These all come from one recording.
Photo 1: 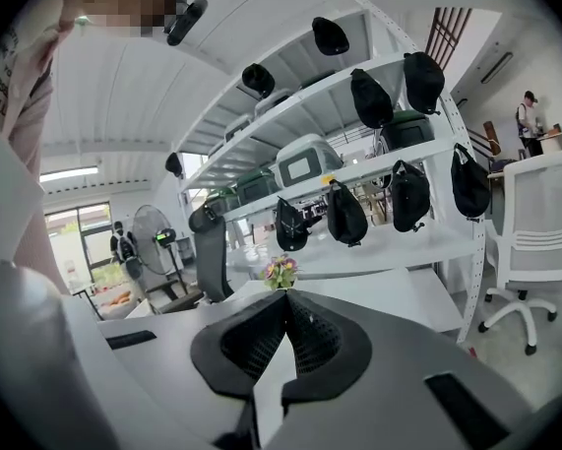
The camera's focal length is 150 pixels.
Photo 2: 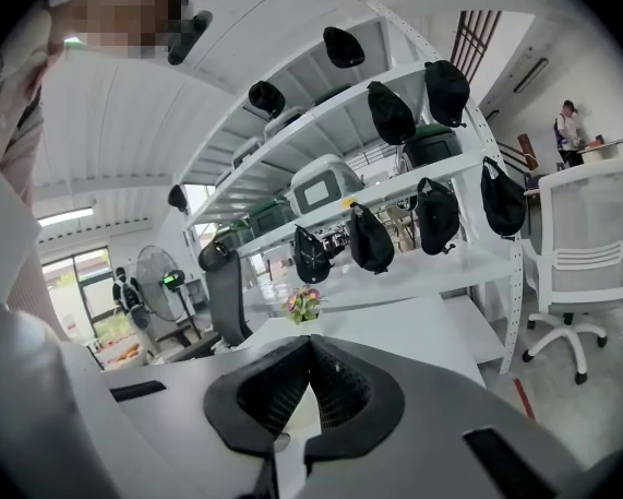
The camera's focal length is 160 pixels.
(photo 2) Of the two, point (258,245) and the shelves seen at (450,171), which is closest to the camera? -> shelves seen at (450,171)
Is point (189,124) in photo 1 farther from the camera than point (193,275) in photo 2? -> No
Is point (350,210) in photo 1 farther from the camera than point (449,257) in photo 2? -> No
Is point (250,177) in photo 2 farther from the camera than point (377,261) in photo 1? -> Yes
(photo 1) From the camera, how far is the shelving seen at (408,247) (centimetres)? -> 55.0
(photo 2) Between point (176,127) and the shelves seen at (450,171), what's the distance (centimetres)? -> 270.5
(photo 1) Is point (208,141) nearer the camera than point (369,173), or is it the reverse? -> point (369,173)
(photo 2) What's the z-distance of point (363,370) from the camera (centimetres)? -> 6.4
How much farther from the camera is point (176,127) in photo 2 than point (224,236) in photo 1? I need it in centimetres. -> 63.4
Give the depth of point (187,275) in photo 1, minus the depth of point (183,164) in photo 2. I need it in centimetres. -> 99.6
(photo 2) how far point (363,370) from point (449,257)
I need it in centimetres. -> 93.3
